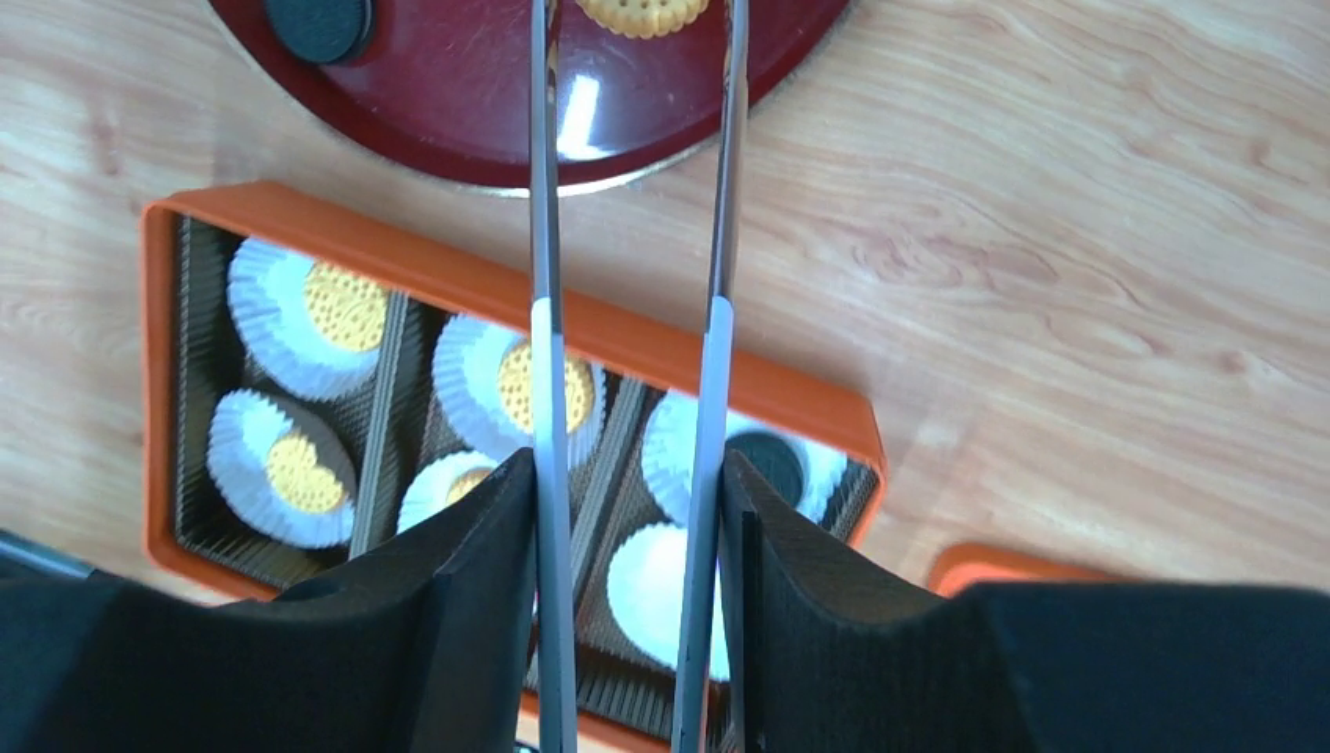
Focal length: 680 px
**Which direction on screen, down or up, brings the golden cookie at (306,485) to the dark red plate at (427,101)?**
Up.

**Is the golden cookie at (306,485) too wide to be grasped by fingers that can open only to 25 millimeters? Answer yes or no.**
Yes.

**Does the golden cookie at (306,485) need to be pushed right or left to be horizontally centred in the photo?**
Right.

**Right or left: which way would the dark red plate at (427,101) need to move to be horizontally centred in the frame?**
Right.

